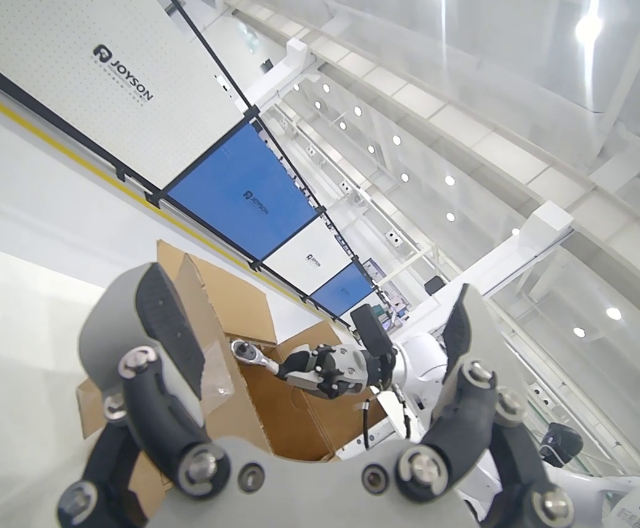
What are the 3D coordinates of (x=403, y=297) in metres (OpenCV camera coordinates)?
(1.972, 0.798, 6.950)

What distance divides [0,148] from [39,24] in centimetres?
74.1

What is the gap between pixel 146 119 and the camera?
2056 mm

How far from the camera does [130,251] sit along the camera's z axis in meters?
1.776

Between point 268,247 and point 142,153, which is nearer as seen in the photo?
point 142,153

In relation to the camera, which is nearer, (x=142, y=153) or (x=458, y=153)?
(x=142, y=153)

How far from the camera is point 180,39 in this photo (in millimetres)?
1853

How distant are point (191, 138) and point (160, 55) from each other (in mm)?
580

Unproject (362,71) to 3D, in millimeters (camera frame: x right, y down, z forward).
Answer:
(940, -4292, 6550)

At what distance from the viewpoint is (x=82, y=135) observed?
1.913m

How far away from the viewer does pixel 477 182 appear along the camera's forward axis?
18.682ft

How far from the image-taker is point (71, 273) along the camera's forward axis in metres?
1.293

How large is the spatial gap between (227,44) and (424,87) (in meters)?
5.349

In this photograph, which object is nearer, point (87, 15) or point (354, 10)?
point (87, 15)

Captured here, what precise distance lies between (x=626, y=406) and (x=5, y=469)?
8.390 meters

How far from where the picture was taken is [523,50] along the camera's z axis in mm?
4131

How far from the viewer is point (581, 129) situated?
13.698 feet

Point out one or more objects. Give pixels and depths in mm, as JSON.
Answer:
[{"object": "panels", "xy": [128, 81], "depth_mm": 1859}]
